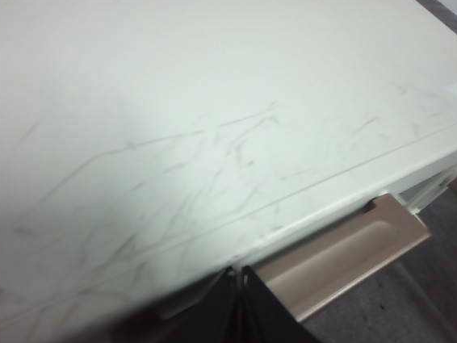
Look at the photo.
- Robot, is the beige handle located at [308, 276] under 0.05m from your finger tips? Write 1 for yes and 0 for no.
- 1
